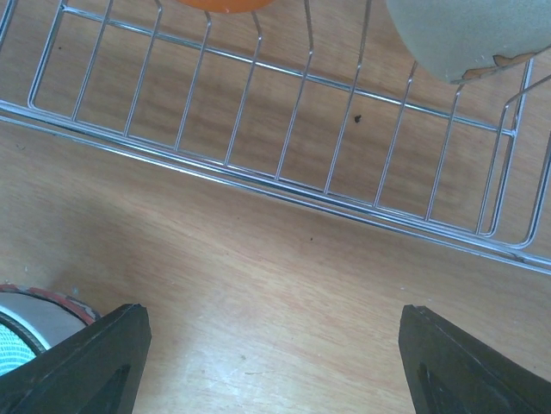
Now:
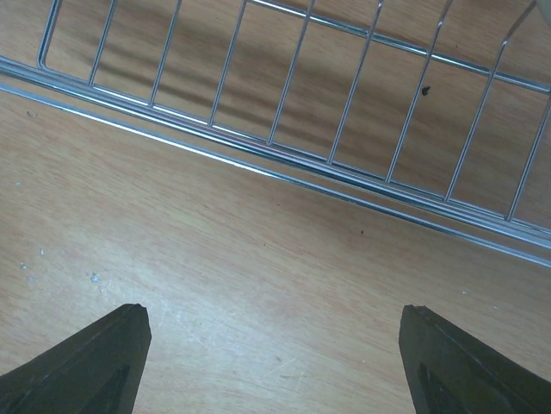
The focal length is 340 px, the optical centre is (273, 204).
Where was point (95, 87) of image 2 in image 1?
[78, 122]
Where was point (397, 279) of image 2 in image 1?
[344, 278]
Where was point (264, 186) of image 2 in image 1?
[225, 203]
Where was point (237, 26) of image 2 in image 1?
[199, 70]
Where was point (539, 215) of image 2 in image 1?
[458, 218]
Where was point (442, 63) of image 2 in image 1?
[367, 97]
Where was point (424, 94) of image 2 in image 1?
[357, 121]
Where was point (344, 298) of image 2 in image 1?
[299, 298]
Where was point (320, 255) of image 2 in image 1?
[276, 261]
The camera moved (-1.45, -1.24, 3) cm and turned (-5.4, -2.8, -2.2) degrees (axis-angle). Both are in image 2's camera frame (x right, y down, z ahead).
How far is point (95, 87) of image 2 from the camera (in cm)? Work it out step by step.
Same point in image 1: (78, 122)
Lens distortion: small
Corrected for the turn = (78, 122) rotated by (5.4, 2.8, 2.2) degrees = (98, 83)
Parallax in y = 83 - 87 = -4 px, too small to triangulate
Depth by eye ≈ 18.5 cm
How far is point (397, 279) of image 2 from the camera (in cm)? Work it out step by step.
Same point in image 1: (344, 278)
Lens distortion: small
Corrected for the turn = (344, 278) rotated by (5.4, 2.8, 2.2) degrees = (358, 249)
Parallax in x = 358 - 397 = -39 px
Pixels from centre = 358 - 273 = 85 px
Depth = (focal length × move right - pixels from centre × move ahead) / parallax = (340 × (-1.45) - 85 × 3) / (-39) = (-493 - 255) / (-39) = -748 / (-39) = 19.2 cm
